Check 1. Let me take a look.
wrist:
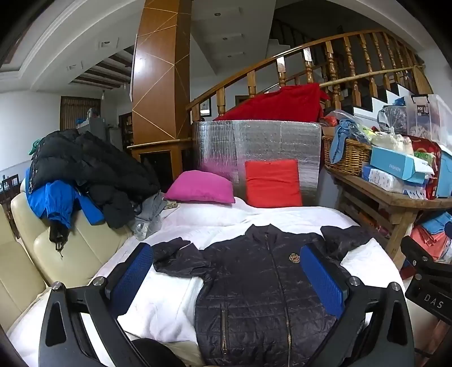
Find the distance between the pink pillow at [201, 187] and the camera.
913 millimeters.
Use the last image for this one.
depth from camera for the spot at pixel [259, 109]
1133 millimeters.
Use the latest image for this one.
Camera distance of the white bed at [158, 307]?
389 millimeters.
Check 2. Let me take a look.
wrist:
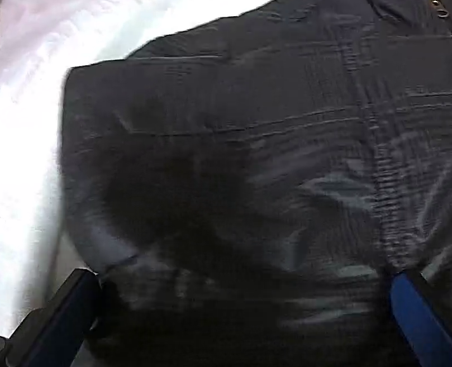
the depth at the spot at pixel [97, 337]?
113 millimeters.
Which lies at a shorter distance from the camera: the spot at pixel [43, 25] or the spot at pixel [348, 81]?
The spot at pixel [348, 81].
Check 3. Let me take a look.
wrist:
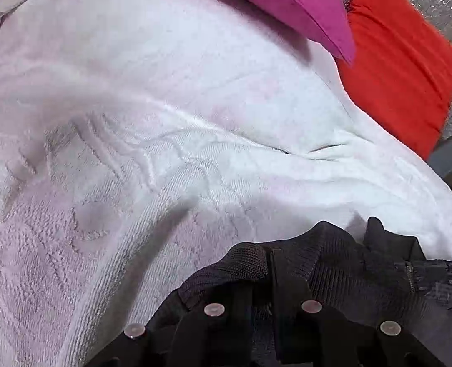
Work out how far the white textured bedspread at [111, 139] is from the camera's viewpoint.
169 millimeters.
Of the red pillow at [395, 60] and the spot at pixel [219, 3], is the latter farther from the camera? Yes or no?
No.
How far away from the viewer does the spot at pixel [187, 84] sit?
215 millimeters.
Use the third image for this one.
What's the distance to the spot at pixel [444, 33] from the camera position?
408 millimeters.
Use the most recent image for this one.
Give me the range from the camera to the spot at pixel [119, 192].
148 millimeters.
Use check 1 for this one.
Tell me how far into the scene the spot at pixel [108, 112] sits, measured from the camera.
3687 millimeters.
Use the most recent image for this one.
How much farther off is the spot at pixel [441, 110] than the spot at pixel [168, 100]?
241 millimeters.
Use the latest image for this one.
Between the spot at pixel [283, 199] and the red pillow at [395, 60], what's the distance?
472 millimeters.
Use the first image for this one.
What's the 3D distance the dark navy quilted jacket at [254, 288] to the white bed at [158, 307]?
284 millimeters.
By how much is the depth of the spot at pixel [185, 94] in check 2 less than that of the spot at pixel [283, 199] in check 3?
45 millimeters.
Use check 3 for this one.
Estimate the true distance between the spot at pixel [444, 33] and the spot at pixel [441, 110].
236 millimeters.
